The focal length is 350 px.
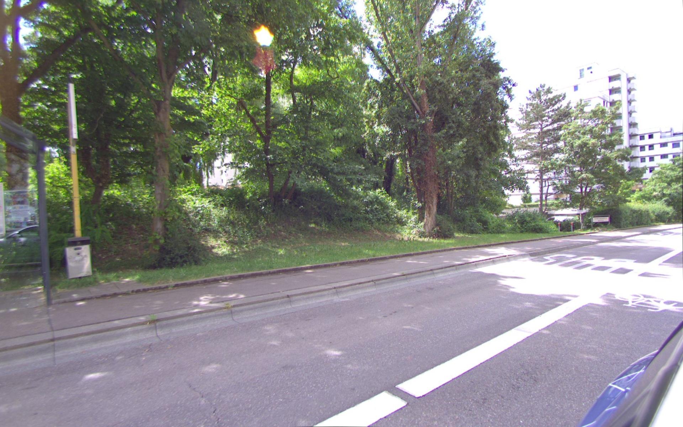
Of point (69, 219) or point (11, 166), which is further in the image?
point (11, 166)

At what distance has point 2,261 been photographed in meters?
7.64

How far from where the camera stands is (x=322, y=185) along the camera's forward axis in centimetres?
2033

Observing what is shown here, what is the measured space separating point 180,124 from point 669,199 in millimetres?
51940

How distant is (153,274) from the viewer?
23.0 ft

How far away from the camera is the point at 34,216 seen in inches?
401

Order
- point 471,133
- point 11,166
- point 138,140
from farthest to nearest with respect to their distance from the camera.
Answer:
point 11,166
point 471,133
point 138,140

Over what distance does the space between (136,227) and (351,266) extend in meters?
7.53

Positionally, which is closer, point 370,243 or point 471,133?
point 370,243

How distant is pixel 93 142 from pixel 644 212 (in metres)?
40.5

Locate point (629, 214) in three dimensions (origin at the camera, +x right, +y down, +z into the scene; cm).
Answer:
(2355, 36, 2842)

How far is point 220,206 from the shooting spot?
14793 mm

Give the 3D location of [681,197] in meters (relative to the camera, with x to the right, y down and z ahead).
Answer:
(40.65, -1.33, 41.62)

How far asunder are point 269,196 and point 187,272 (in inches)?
355

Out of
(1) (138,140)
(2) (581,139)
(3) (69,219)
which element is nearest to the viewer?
(3) (69,219)

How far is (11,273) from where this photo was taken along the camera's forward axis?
25.2 feet

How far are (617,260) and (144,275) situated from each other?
12.8 meters

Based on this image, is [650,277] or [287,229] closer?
[650,277]

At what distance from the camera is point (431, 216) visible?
16921 mm

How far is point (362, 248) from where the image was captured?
1137 cm

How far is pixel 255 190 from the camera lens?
16.8 metres

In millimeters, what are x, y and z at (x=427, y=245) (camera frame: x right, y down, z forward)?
(3177, 1215, 12361)

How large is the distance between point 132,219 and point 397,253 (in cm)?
882
